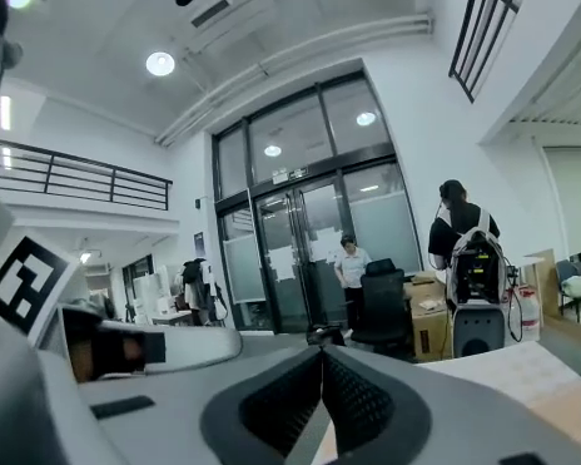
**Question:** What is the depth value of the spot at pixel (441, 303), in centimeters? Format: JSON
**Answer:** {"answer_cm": 136.2}

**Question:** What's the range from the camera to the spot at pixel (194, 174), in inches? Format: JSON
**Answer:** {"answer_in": 149.9}

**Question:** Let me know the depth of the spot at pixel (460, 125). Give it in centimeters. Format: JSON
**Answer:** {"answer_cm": 167.4}

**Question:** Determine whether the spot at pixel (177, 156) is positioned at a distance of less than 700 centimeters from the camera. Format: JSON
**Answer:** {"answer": true}

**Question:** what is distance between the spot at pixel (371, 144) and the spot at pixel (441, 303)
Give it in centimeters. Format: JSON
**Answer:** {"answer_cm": 230.2}

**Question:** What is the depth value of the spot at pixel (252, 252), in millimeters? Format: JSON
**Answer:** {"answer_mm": 3299}

